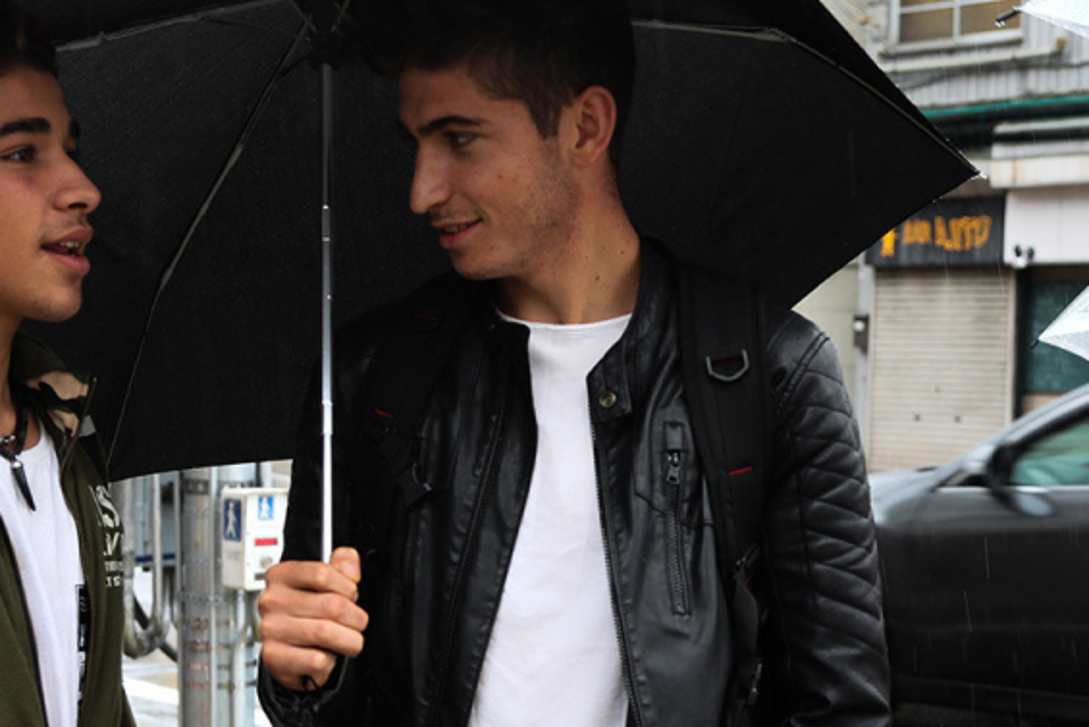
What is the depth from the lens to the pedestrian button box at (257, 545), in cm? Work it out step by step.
Opposite edges: (253, 486), (253, 591)
Real span parallel to the image plane ≈ 34.2 cm
Span in pixels = 591 - 486 = 105 px
Focal length ≈ 2160 px
Distance = focal length · real span / span in pixels = 2160 · 34.2 / 105 = 703.5 cm
